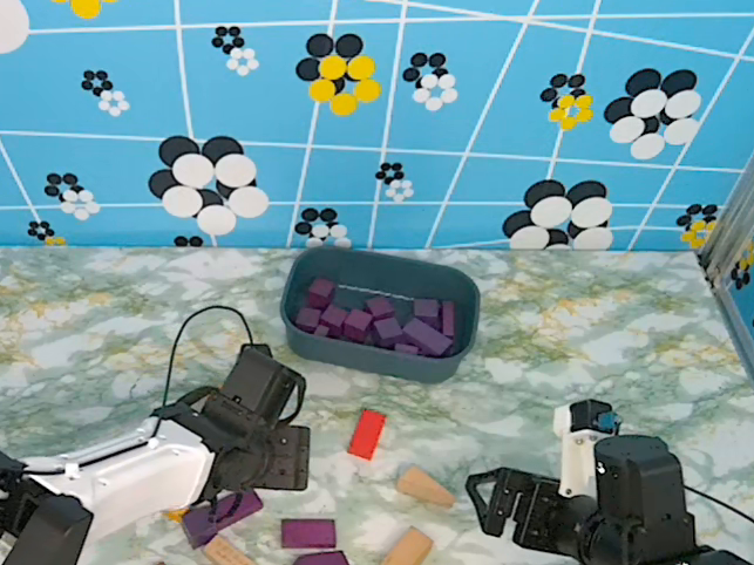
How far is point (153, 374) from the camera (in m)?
1.103
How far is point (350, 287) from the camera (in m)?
1.195
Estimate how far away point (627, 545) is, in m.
0.672
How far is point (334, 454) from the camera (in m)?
1.029
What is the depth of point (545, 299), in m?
1.179
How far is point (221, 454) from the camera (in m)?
0.695
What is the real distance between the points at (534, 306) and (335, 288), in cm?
27.1
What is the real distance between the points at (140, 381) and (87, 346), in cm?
9.3
